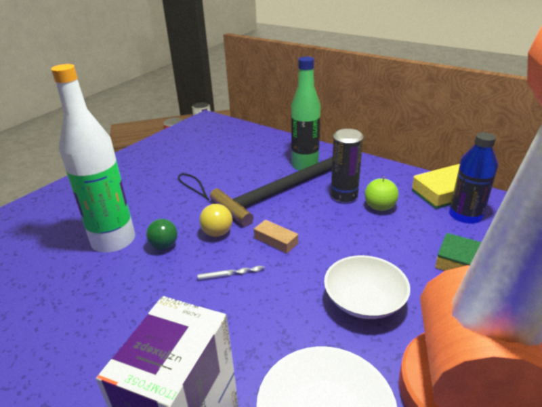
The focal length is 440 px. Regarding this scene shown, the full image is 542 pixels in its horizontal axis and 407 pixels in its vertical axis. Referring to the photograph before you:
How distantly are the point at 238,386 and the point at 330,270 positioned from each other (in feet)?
0.687

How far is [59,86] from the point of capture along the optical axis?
0.613 meters

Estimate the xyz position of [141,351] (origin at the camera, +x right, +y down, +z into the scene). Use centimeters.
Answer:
(-11.0, 12.6, 37.4)

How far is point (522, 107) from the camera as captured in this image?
2.893ft

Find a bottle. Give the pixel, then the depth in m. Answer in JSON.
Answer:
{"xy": [474, 180], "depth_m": 0.734}

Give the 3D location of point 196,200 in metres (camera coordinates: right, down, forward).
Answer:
(-0.147, -0.006, 0.872)

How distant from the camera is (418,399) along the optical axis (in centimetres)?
47.1

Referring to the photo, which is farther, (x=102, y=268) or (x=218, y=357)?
(x=102, y=268)

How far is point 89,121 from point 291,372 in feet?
1.477

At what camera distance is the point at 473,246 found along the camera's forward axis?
68.4cm

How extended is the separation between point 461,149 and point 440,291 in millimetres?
614

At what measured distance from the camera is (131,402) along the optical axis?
0.354 metres

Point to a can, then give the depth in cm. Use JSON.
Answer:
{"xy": [346, 165], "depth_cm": 79.6}

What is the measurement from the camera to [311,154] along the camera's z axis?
93.3 cm

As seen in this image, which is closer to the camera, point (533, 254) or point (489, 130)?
point (533, 254)

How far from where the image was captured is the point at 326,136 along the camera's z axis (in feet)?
3.942

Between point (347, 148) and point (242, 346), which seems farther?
point (347, 148)

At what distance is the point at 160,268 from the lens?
2.328 feet

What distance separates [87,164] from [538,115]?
837mm
